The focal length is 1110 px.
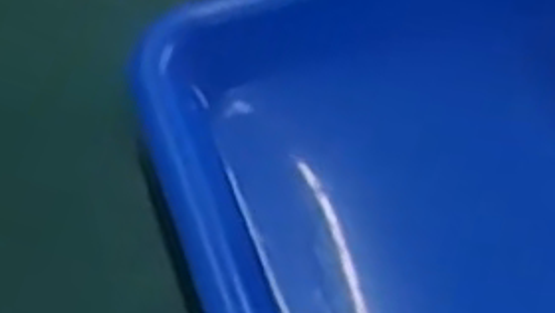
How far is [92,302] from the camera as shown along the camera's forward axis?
1.101 feet

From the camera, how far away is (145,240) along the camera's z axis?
34.6 cm

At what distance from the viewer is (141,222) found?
350mm

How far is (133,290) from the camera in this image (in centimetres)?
33.5

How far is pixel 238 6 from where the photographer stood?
370 mm
